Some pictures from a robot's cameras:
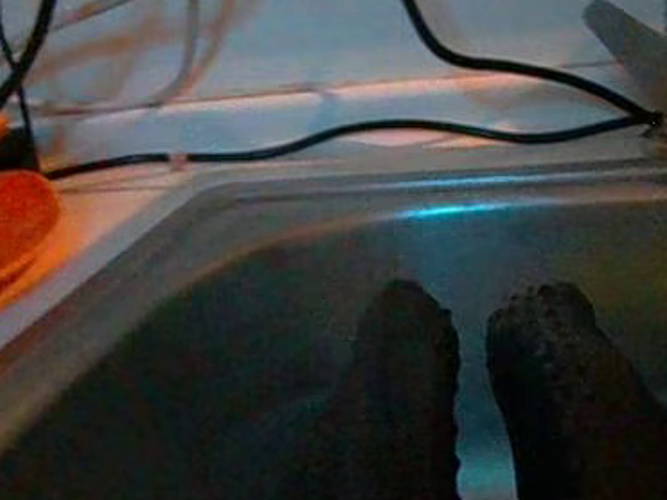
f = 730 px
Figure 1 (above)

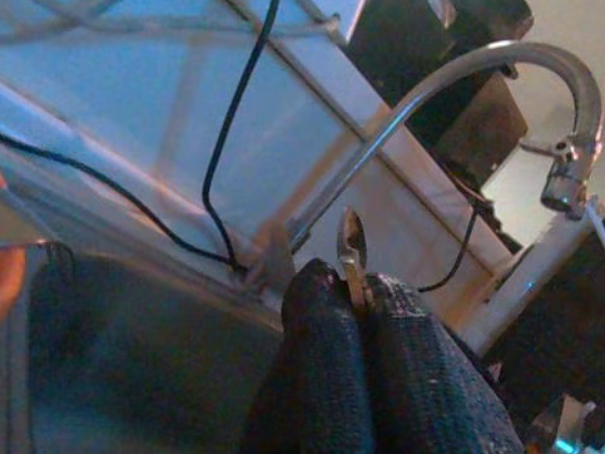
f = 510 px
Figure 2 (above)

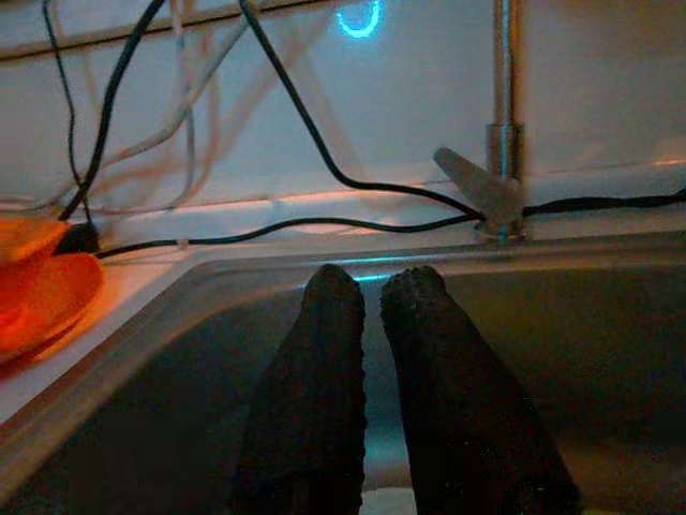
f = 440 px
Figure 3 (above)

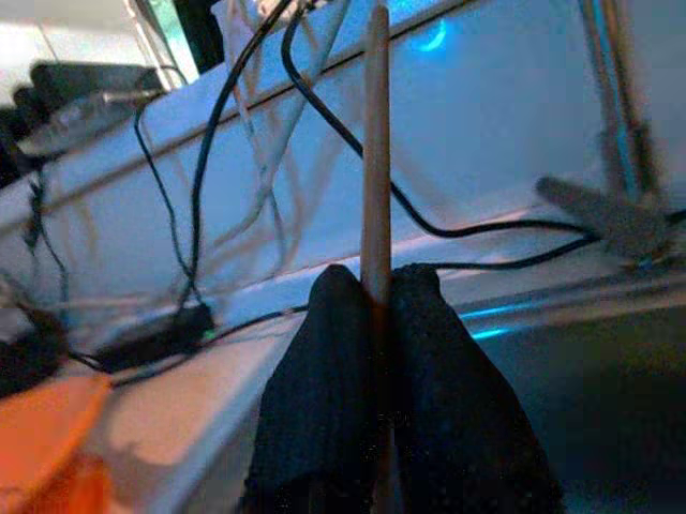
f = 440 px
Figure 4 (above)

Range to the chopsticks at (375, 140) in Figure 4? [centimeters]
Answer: The depth is 9.7 centimeters.
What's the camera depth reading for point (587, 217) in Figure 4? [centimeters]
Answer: About 24.9 centimeters from the camera.
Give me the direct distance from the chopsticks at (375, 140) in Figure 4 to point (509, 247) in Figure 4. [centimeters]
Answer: My estimate is 28.0 centimeters.
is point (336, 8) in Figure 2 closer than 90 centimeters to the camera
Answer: Yes.
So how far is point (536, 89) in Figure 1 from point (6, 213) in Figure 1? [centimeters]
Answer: They're about 29.8 centimeters apart.
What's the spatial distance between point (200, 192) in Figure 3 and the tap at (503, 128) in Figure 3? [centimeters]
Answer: Around 29.3 centimeters, point to point.
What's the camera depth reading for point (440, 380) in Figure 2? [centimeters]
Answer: 6.1 centimeters.
